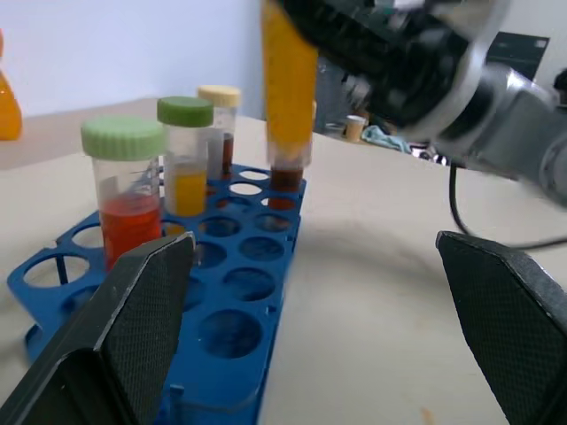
Operator: Locate a green cap and estimate the distance from the camera (cm).
Robot: (x=185, y=112), 20 centimetres
Operator: Need depth of the point at (x=485, y=282) from the camera. Answer in cm. A rough figure will do. Digits only.
Robot: 8
